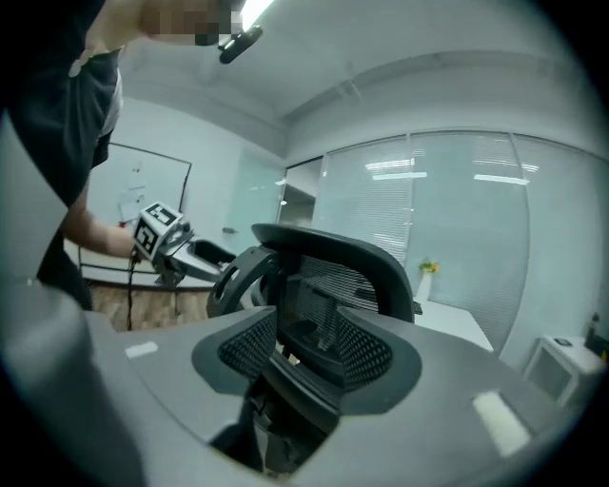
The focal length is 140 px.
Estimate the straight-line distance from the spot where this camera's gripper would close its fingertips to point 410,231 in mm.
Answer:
1344

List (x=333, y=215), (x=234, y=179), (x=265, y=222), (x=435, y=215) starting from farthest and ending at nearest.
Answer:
(x=265, y=222)
(x=234, y=179)
(x=333, y=215)
(x=435, y=215)

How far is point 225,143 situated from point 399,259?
8.757ft

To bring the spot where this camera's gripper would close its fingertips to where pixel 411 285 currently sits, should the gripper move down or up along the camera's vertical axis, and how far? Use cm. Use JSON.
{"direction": "down", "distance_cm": 33.8}

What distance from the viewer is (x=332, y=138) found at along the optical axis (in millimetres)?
1765

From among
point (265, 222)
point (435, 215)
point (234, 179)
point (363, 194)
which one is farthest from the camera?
point (265, 222)

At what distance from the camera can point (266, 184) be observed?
90.36 inches

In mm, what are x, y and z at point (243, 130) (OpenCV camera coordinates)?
(-1002, -1774, 1905)

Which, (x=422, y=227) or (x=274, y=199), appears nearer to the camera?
(x=422, y=227)

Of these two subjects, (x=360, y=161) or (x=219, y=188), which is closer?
(x=360, y=161)

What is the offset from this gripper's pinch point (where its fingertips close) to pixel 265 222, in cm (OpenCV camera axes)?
(-66.6, -35.2, 226.9)

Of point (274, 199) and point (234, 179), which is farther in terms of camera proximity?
point (274, 199)

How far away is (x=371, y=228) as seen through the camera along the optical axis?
4.394 feet

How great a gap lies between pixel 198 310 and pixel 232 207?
1473mm

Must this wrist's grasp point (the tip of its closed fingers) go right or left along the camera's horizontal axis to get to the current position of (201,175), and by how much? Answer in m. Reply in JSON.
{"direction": "left", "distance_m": 1.419}

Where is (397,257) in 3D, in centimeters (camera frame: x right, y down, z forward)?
(81.4, 15.5, 113.5)

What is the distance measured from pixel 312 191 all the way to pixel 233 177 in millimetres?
1210

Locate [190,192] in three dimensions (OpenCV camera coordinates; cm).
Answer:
(-152.9, -63.3, 158.5)

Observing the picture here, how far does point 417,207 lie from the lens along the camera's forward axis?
1.048m

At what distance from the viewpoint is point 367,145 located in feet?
4.654

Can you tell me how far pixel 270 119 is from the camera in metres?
2.183

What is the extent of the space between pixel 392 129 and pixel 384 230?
1.130 m

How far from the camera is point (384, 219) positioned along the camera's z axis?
1.252 m

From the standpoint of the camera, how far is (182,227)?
228mm

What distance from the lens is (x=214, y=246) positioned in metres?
0.271

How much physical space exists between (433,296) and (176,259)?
1.491 metres

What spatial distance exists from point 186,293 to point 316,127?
10.602 ft
